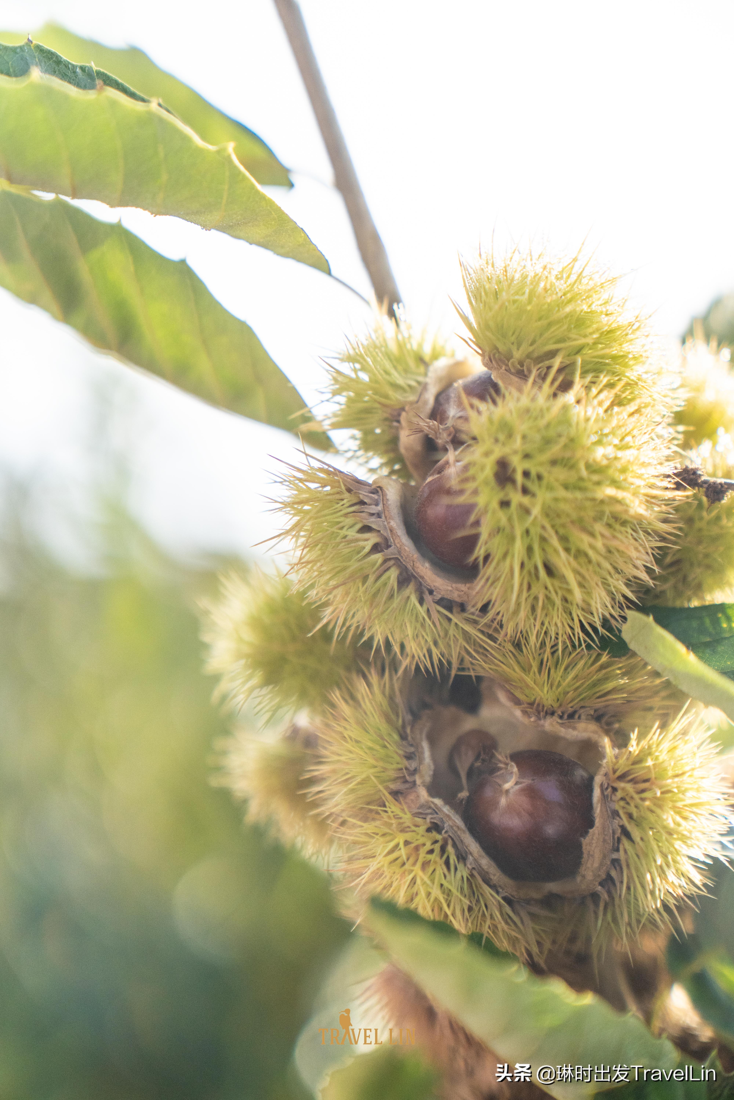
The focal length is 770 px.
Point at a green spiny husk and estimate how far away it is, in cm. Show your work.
Location: (565, 508)
Opposite edges: (554, 640), (573, 389)
Size in pixels = √((573 - 554)² + (640 - 389)²) = 252 px
True size ≈ 4.8 cm
Distance from the camera = focal length · true size / size in pixels = 770 · 4.8 / 252 = 14.7 cm
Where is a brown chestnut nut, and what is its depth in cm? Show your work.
Location: (533, 815)
Opposite edges: (519, 881), (546, 751)
Size in pixels = √((546 - 519)² + (881 - 751)²) = 133 px
True size ≈ 2.8 cm
Distance from the camera = focal length · true size / size in pixels = 770 · 2.8 / 133 = 16.2 cm
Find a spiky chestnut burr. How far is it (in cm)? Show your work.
Location: (557, 324)
Opposite edges: (464, 280), (658, 373)
Size in pixels = √((658 - 464)² + (373 - 280)²) = 215 px
True size ≈ 4.4 cm
Distance from the camera = focal length · true size / size in pixels = 770 · 4.4 / 215 = 15.8 cm
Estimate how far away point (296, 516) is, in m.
0.175
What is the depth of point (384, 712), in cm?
18.6
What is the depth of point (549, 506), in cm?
14.4
